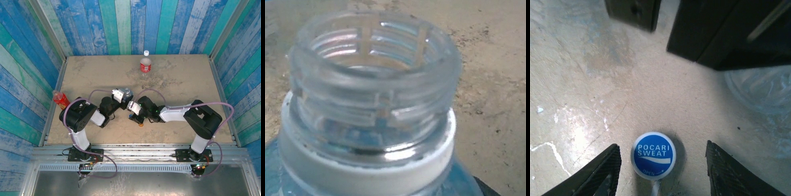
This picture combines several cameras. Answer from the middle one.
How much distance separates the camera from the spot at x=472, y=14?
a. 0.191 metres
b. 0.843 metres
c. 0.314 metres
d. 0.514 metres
d
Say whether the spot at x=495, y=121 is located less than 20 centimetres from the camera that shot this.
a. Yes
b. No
b
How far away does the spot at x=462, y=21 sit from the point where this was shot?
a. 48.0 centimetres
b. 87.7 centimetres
a
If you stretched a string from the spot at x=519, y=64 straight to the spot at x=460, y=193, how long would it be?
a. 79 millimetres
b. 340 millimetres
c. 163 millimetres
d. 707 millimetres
b
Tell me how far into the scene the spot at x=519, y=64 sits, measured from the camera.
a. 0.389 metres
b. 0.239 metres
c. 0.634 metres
a
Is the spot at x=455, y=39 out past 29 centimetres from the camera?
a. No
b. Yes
b
